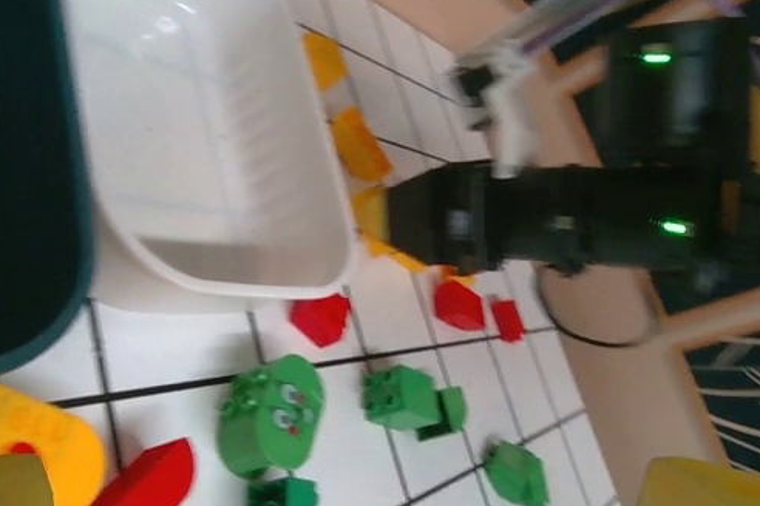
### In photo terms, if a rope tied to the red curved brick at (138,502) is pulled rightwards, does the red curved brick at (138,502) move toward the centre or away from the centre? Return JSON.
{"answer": "toward the centre"}

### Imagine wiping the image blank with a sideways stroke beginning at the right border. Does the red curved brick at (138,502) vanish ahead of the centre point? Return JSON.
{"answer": "no"}

